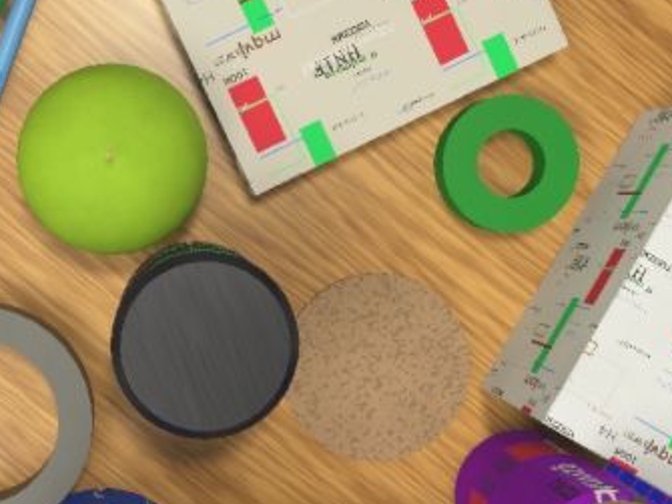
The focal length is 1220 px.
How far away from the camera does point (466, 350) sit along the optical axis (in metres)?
0.596

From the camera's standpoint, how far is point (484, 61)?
0.572 meters

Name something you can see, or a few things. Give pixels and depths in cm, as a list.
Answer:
- coaster (378,366): 59.0 cm

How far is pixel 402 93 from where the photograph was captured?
567mm

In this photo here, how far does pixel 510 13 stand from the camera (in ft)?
1.880

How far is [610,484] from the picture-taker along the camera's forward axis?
48.9cm

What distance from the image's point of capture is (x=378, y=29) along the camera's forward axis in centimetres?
56.4

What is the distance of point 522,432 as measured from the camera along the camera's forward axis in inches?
23.35
